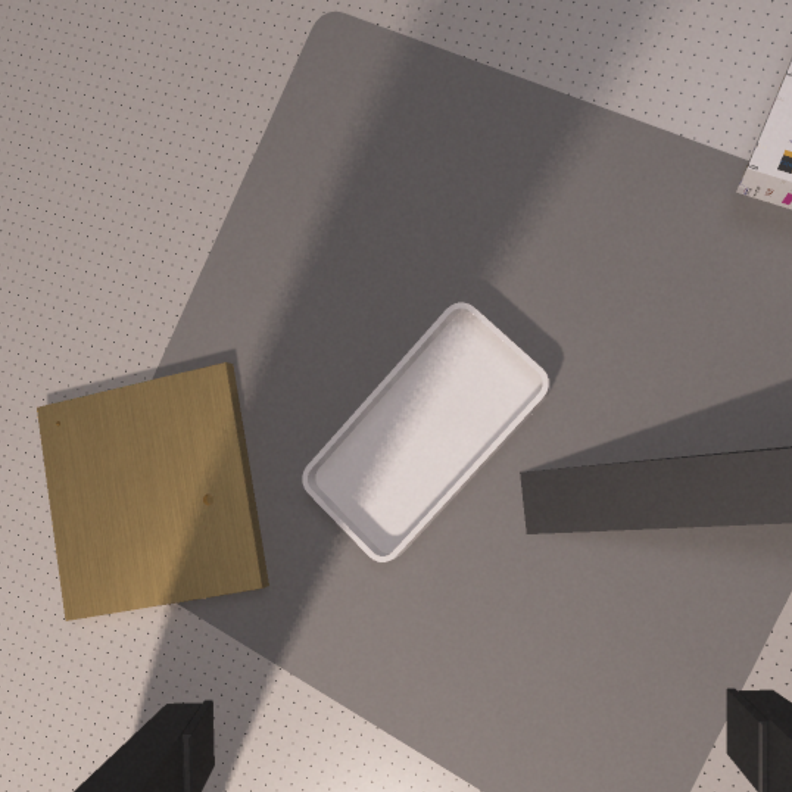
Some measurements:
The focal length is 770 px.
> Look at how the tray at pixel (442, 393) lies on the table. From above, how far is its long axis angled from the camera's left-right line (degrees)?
~47 degrees
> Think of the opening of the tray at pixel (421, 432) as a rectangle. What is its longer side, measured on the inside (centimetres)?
~16 centimetres
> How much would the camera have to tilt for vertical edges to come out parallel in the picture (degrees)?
~74 degrees
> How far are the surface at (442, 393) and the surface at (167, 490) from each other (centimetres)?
~22 centimetres
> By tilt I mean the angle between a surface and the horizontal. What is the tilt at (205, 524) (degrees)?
~0 degrees
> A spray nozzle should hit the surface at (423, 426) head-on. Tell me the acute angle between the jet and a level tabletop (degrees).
~90 degrees
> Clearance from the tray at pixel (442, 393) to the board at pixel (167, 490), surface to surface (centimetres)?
~5 centimetres
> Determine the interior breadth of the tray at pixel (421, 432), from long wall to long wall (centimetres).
~8 centimetres
